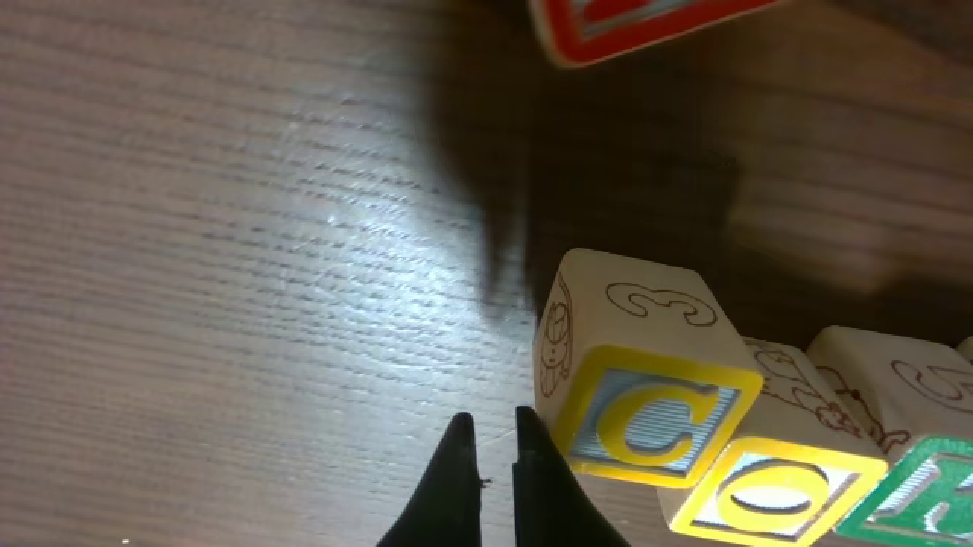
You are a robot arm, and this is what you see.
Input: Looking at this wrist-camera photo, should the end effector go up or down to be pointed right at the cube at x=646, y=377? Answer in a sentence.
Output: In the wrist camera frame, the gripper points at the cube at x=646, y=377 by going up.
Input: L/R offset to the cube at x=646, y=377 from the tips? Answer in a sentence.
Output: Taken left-right from the claw, the cube at x=646, y=377 is located 0.026 m to the right.
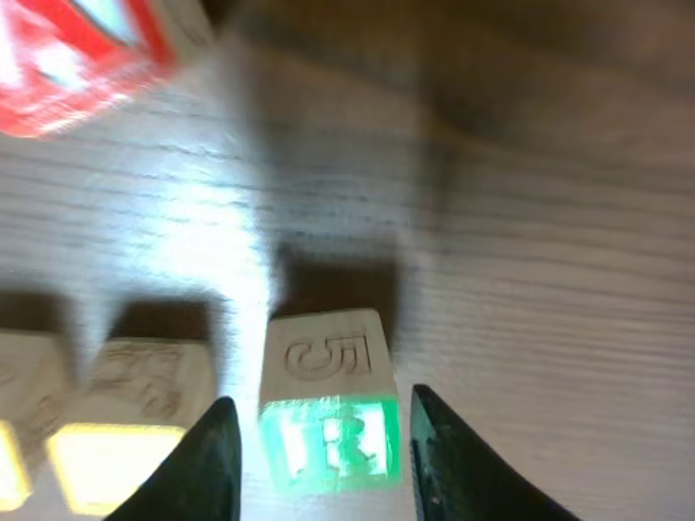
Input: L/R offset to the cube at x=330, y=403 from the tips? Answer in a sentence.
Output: Taken left-right from the claw, the cube at x=330, y=403 is located 0.004 m to the right.
